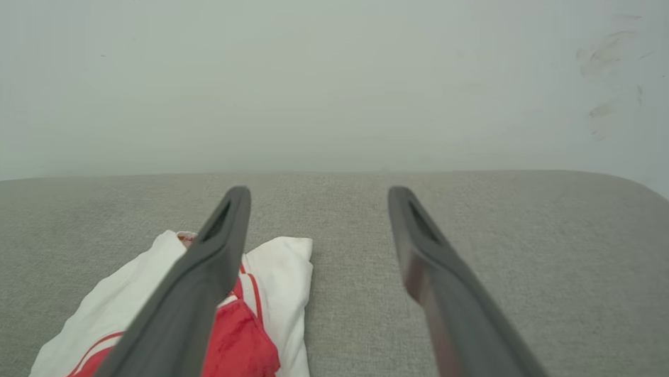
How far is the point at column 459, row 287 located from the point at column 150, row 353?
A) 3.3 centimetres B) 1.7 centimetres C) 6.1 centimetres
C
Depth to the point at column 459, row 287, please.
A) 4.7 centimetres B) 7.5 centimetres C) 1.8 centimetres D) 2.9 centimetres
B
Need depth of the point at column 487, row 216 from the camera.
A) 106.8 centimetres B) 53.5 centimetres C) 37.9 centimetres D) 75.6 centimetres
C
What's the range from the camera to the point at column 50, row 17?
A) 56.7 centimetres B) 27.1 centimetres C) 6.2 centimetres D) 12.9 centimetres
A
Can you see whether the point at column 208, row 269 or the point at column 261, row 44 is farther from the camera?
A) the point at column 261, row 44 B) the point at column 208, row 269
A
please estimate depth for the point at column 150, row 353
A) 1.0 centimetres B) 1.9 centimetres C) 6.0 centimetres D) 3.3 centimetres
C
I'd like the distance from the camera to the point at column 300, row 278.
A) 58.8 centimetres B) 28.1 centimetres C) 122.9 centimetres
B
